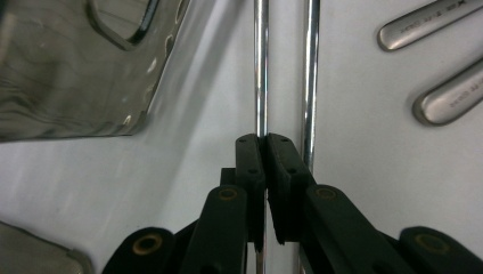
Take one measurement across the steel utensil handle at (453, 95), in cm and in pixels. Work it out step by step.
Actual size ≈ 1.6 cm
Endpoints: (445, 82), (464, 113)
Apparent size = sqrt((464 - 445)^2 + (113 - 82)^2) = 36 px
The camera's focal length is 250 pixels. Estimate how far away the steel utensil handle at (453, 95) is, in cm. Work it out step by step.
Distance = focal length * actual size / apparent size = 250 * 1.6 / 36 = 11.1 cm
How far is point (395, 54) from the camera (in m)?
0.114
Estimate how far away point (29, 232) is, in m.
0.116
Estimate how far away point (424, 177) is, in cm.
11.5
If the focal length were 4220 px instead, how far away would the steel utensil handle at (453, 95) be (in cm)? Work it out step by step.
Distance = focal length * actual size / apparent size = 4220 * 1.6 / 36 = 187.6 cm
